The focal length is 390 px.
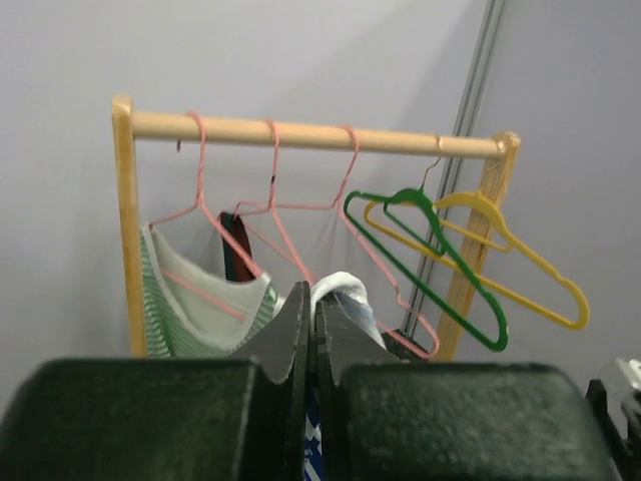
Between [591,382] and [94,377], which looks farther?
[591,382]

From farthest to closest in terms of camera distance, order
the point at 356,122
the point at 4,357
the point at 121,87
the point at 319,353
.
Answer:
the point at 356,122 > the point at 4,357 > the point at 121,87 > the point at 319,353

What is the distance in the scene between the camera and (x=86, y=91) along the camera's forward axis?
500 mm

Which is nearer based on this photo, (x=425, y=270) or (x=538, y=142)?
(x=538, y=142)

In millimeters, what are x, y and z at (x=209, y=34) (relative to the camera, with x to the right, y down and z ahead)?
(-158, -296, 547)

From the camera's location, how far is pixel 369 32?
670 millimetres

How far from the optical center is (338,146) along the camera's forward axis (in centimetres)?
48.4

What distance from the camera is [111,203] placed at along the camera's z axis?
1.844 ft

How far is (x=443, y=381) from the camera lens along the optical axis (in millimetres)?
34

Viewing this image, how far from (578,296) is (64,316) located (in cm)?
74.7

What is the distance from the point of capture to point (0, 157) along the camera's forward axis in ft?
1.564

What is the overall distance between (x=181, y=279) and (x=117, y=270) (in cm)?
16.5

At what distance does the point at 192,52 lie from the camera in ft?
1.785

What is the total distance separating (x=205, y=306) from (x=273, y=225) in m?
0.266

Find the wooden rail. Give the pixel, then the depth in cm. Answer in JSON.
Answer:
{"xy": [321, 133], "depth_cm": 47.0}

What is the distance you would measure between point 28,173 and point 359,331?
56.7 centimetres

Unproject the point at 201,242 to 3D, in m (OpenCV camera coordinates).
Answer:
(-0.202, -0.004, 0.658)

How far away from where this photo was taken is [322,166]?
0.731m
